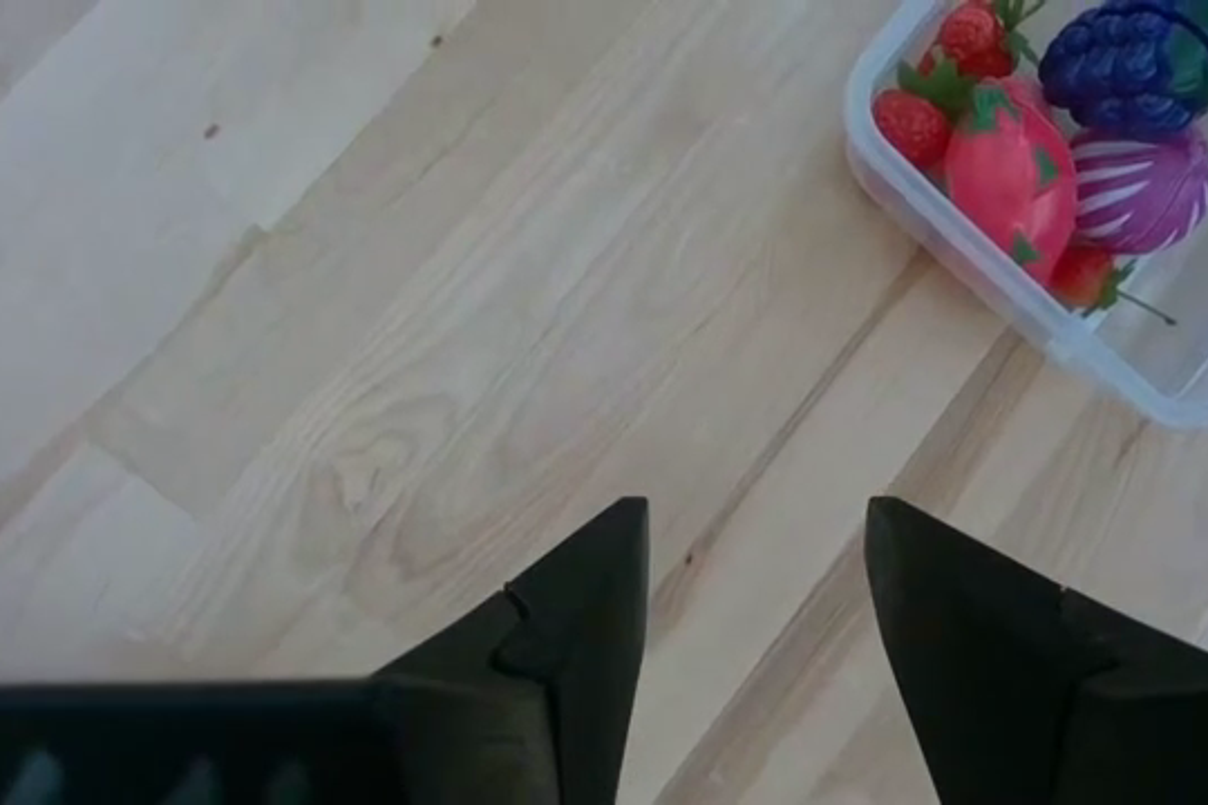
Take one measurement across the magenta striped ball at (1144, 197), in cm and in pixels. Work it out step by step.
True size: about 3.9 cm
Edge pixels: (1144, 141), (1144, 253)
Apparent size = 253 - 141 = 112 px
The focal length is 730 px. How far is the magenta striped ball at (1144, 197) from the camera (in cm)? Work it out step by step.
Distance = focal length * true size / apparent size = 730 * 3.9 / 112 = 25.4 cm
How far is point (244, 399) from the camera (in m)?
0.25
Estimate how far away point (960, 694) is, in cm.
7.7
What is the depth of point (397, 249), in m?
0.26
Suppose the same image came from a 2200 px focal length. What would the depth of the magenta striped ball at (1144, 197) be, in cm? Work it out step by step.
Distance = focal length * true size / apparent size = 2200 * 3.9 / 112 = 76.6 cm
